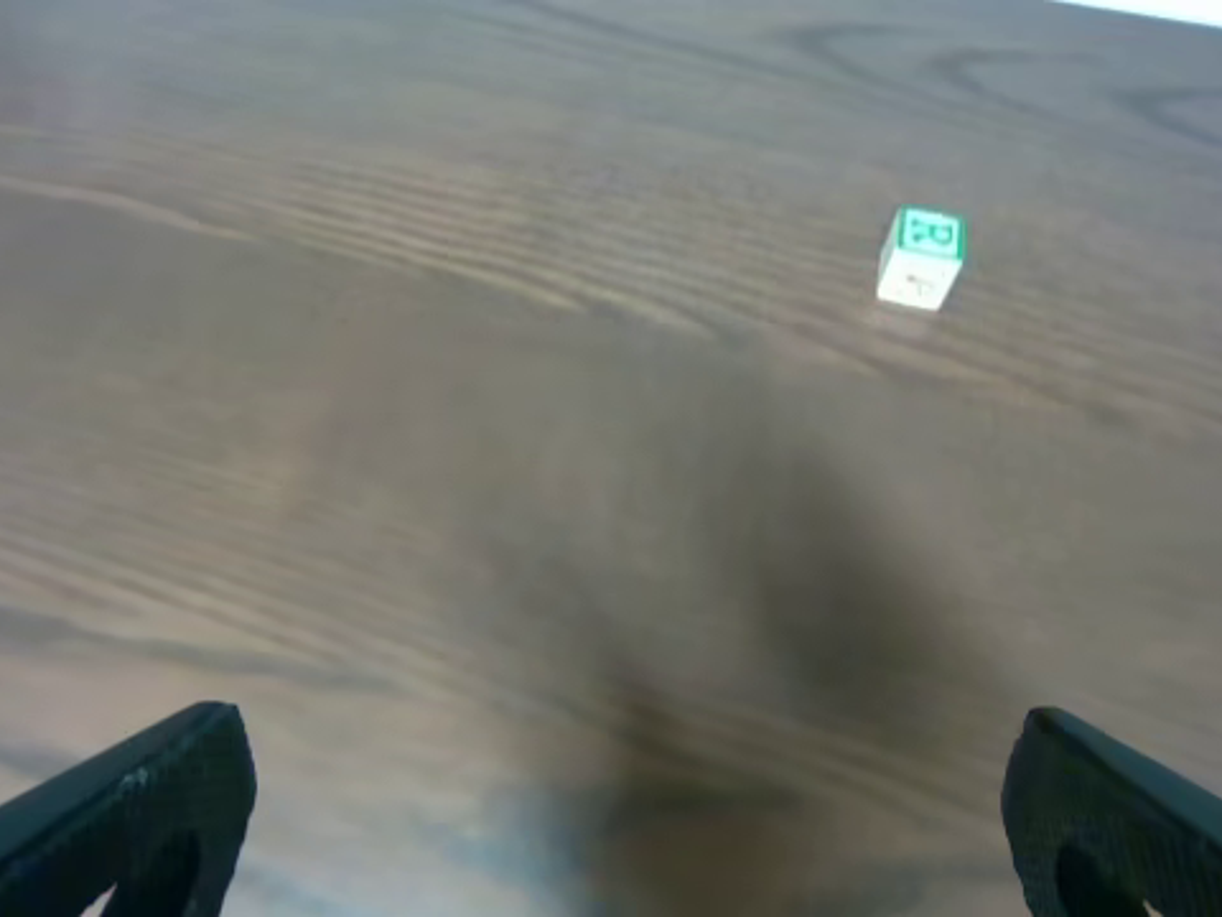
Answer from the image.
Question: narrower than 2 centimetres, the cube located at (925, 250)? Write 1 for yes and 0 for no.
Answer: 0

